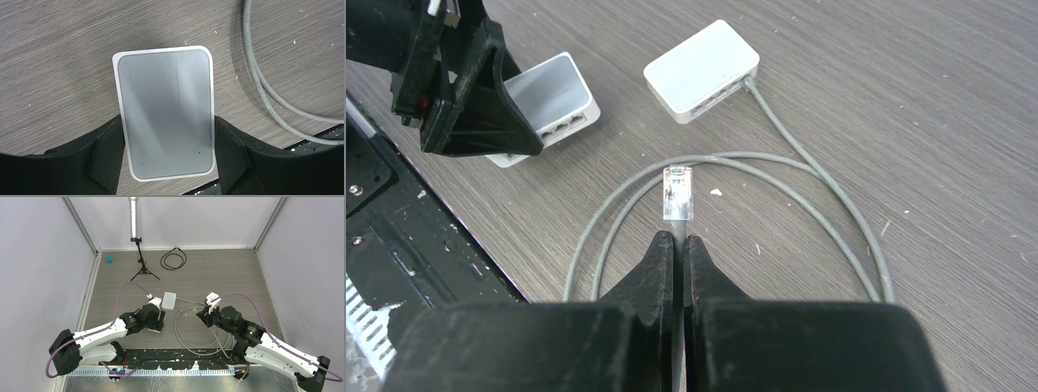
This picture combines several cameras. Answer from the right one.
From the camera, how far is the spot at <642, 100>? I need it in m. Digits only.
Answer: 0.37
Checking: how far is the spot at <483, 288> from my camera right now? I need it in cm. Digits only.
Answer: 33
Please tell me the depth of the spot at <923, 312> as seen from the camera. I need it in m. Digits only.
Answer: 0.29
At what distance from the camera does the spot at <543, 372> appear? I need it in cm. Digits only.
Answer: 3
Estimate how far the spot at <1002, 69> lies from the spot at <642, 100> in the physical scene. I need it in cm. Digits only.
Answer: 36
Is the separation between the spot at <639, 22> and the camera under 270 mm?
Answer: No.
